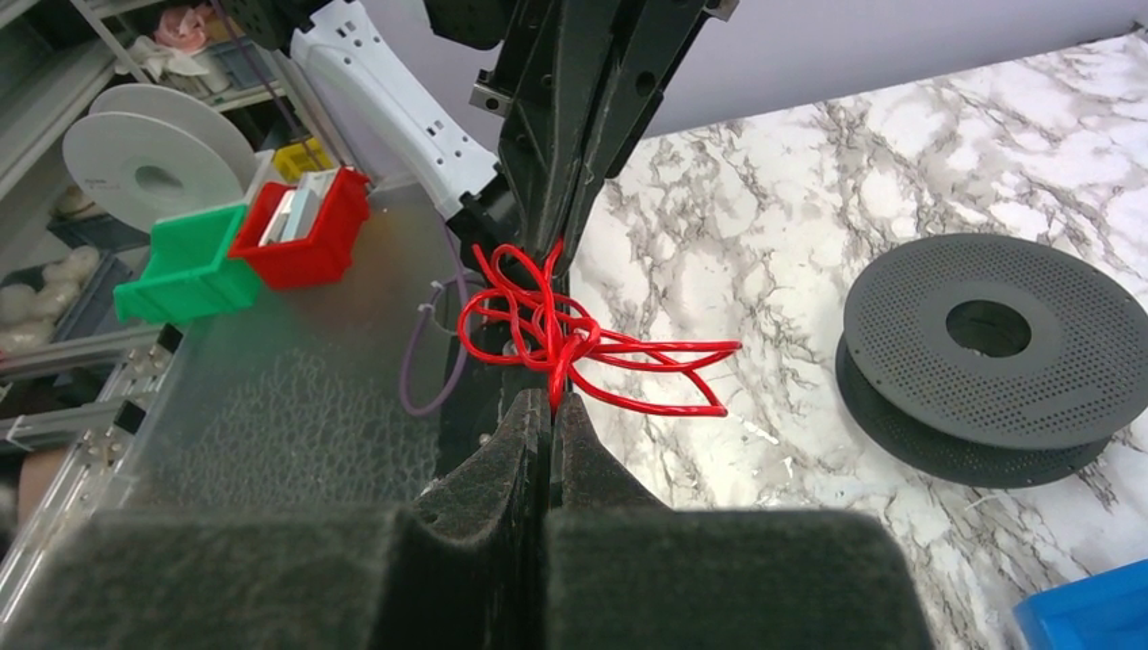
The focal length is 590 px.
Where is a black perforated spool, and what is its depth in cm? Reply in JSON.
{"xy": [994, 351], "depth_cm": 45.3}
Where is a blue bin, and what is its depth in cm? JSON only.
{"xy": [1086, 615], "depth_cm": 32.0}
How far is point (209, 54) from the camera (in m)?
2.076
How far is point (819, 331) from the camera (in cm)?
54.1
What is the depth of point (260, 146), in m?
2.479
